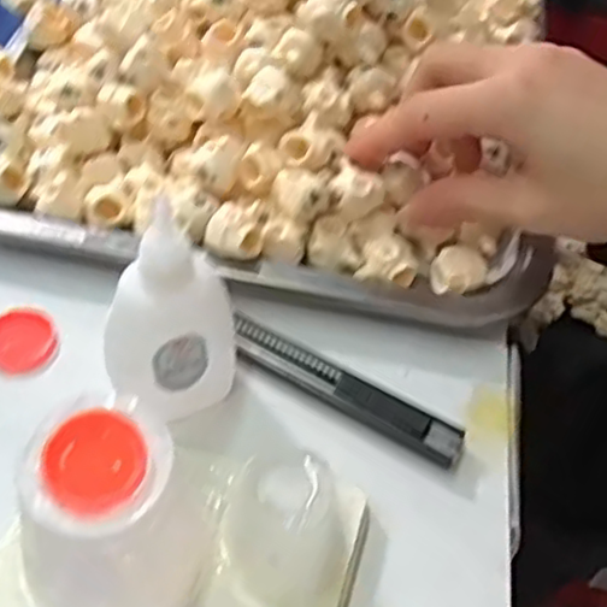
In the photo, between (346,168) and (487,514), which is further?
(346,168)

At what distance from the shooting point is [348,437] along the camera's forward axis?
293 millimetres

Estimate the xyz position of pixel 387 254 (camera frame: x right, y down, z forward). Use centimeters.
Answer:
(3.4, -2.0, 32.4)

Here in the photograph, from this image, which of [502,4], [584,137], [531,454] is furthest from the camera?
[531,454]

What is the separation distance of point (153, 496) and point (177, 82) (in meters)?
0.20

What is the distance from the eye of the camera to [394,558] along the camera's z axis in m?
0.27

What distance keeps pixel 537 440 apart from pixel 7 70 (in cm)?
35.3

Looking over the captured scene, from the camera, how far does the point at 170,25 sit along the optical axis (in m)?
0.34

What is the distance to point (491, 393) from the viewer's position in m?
0.31

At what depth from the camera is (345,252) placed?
32.9 centimetres

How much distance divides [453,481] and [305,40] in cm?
18.6

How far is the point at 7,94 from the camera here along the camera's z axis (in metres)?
0.34

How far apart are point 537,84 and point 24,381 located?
211mm

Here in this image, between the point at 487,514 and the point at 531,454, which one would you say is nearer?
the point at 487,514

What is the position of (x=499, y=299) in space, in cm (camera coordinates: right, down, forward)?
(7.6, -0.2, 31.5)

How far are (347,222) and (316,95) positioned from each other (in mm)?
56

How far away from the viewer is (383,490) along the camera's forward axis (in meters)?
0.28

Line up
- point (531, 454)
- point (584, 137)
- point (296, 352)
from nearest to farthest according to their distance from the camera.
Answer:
point (584, 137), point (296, 352), point (531, 454)

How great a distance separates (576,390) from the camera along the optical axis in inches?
19.76

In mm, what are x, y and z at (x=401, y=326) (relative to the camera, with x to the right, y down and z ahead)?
(39, 9, 321)

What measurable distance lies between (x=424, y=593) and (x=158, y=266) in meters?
0.13

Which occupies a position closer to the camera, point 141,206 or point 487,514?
point 487,514

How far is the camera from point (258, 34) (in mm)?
344
